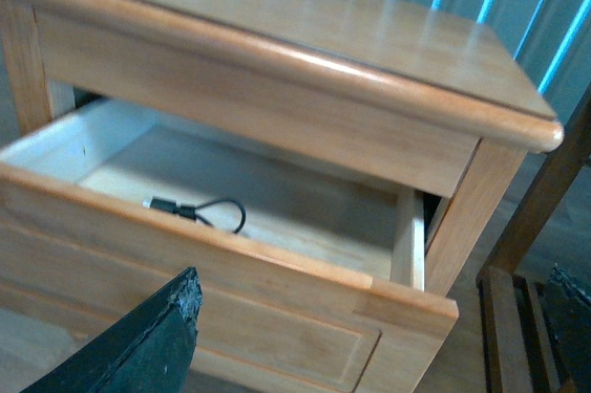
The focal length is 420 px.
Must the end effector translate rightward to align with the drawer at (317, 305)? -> No.
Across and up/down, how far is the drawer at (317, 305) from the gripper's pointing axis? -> Left 1.7 centimeters; down 13.0 centimeters.
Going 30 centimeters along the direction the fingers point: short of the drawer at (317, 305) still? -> No.
